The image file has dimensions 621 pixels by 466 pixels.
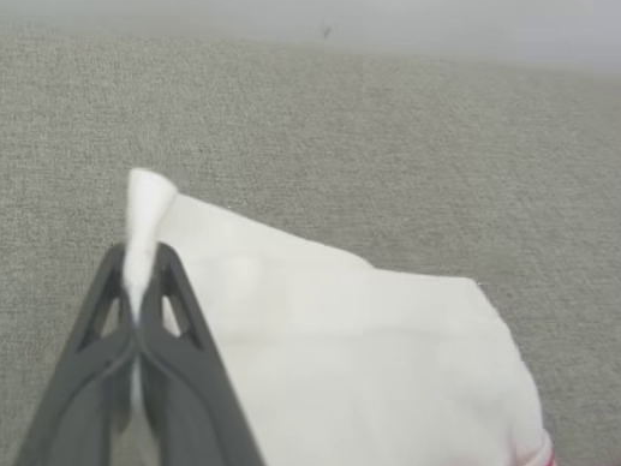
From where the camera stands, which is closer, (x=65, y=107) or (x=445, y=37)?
(x=65, y=107)

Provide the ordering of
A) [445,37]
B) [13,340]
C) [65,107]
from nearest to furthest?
1. [13,340]
2. [65,107]
3. [445,37]

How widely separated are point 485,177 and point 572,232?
0.125 feet

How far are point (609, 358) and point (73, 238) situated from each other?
186 mm

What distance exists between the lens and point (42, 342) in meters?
0.150

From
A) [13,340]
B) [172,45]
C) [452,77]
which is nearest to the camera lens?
[13,340]

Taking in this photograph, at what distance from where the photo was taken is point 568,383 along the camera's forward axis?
0.221 meters

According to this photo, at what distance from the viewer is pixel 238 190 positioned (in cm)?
21.1

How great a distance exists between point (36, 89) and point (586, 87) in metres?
0.307

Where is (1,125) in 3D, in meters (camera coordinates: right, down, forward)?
(-0.106, -0.038, 0.186)

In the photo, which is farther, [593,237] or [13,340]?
[593,237]

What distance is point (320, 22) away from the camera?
45.2 centimetres

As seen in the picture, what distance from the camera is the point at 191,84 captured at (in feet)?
0.797

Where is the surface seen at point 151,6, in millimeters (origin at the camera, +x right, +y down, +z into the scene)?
(-106, -158, 391)

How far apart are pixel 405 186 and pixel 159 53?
11.8 centimetres

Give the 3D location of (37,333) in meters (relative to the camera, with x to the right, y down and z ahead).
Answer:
(-0.073, 0.029, 0.151)

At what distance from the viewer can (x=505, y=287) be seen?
0.235 metres

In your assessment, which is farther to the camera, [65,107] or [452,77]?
[452,77]

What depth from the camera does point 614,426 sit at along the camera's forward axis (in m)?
0.219

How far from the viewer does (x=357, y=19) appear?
0.462m

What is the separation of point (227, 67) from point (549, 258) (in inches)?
5.87

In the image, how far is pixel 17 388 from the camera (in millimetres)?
141

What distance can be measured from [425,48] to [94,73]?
1.134 ft
